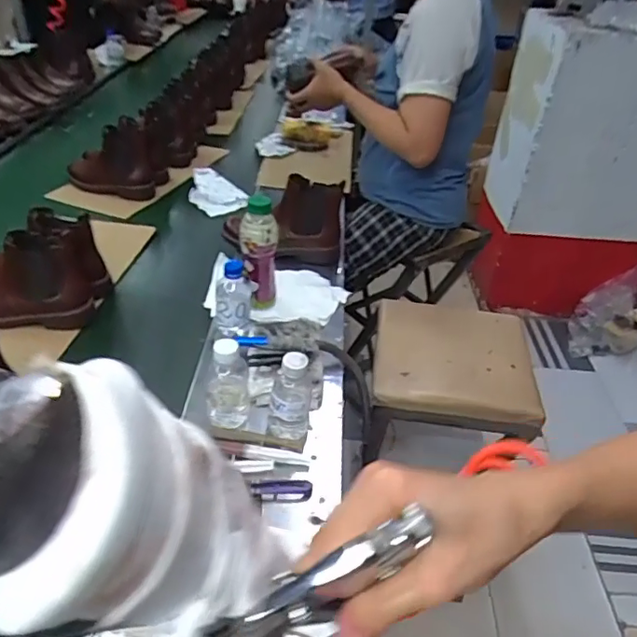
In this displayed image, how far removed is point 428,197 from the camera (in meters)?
1.321

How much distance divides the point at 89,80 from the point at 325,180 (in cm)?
119.6

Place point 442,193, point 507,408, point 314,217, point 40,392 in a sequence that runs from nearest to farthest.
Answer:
point 40,392
point 507,408
point 314,217
point 442,193

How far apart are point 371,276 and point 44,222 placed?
29.73 inches

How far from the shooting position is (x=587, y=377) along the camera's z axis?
2.274 m

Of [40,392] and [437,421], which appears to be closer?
[40,392]

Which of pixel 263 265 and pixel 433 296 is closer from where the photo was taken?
pixel 263 265

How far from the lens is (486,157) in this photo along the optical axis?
274.8cm

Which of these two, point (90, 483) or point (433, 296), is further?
point (433, 296)

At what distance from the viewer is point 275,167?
1.692m

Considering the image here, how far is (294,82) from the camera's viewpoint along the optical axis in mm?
1185

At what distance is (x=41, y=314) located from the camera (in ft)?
3.109

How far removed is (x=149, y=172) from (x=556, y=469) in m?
1.363

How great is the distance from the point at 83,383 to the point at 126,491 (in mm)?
39

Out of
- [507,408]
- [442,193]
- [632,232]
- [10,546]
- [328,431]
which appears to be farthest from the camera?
[632,232]

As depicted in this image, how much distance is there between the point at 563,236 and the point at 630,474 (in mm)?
2096

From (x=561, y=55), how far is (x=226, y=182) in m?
1.308

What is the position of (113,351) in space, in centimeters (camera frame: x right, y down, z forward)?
(-39.1, 6.2, 101.5)

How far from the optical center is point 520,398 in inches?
36.29

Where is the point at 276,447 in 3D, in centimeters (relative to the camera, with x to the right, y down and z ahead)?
(-5.7, 17.3, 71.6)

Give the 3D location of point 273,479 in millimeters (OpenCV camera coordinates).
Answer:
(-58, 208, 687)

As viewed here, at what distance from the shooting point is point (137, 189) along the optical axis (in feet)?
4.643

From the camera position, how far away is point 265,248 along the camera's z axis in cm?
90.9
